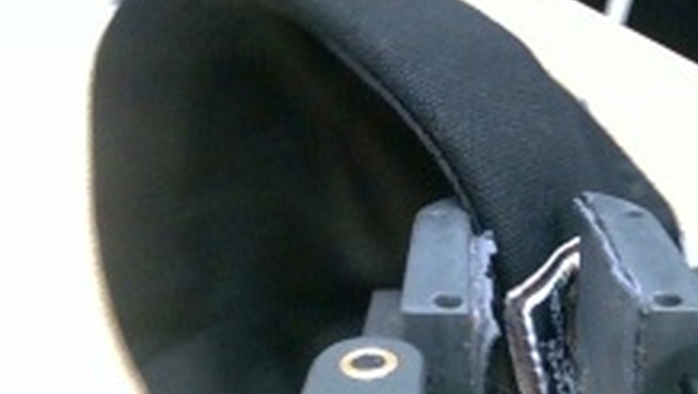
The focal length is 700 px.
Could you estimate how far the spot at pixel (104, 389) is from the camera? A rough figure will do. 28 cm
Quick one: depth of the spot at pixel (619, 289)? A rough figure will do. 8 cm
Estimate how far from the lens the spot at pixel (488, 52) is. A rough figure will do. 12 cm
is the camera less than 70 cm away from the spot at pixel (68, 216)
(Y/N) Y
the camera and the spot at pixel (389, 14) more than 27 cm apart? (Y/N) N
